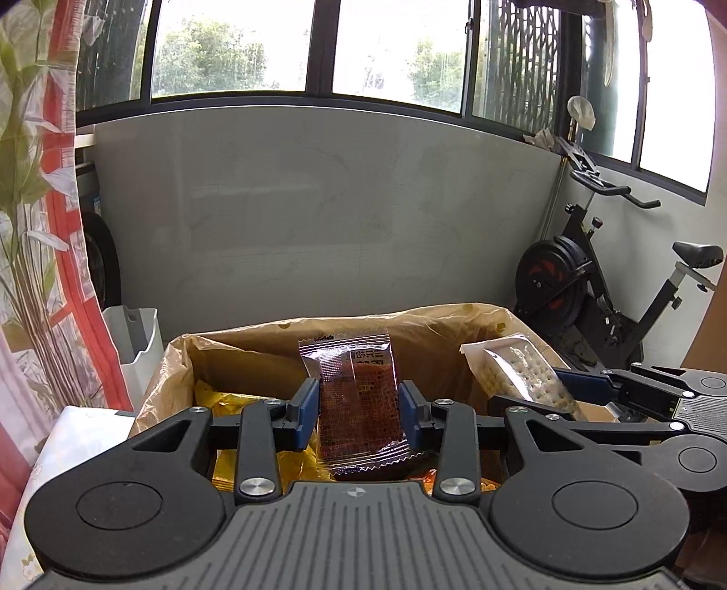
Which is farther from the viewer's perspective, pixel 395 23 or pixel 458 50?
pixel 458 50

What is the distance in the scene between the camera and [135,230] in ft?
3.608

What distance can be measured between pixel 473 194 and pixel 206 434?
1646mm

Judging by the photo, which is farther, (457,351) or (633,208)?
(633,208)

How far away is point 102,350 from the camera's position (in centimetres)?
57.9

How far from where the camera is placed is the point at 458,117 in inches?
55.49

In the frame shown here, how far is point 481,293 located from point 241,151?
4.637 feet

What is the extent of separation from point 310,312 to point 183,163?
2.802 ft

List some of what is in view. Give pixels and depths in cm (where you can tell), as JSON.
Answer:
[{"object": "flowered red curtain", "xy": [41, 226]}, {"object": "white bin", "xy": [138, 344]}, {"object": "exercise bike", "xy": [600, 282], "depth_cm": 119.9}, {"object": "dark red snack packet", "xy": [357, 400]}, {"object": "open cardboard box", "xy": [255, 344], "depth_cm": 26.9}]

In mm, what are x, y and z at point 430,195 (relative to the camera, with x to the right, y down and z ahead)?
(326, -498, 1443)

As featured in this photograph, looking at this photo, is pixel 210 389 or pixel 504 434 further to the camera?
pixel 210 389

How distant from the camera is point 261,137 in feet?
3.655

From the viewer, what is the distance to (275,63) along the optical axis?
1.104 meters

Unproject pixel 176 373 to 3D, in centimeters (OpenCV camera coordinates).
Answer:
(-12.7, 4.7, 21.1)

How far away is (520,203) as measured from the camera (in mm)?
1609

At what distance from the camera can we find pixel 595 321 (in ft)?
4.075

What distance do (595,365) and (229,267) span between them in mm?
1743

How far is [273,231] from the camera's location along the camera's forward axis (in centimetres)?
130.5
